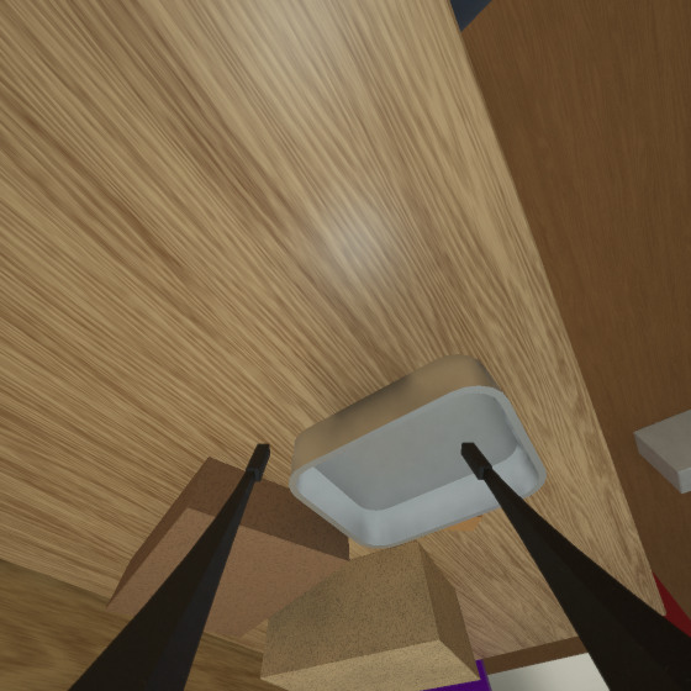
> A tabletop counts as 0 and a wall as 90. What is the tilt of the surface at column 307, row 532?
approx. 90°
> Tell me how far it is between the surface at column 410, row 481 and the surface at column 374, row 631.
approx. 17.4 cm
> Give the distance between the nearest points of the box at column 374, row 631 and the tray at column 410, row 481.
approx. 8.0 cm
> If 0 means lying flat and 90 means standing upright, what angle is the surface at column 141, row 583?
approx. 0°
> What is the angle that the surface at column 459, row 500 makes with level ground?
approx. 90°
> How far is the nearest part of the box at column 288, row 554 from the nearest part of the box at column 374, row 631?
approx. 1.6 cm
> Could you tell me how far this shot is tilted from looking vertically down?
approx. 31°
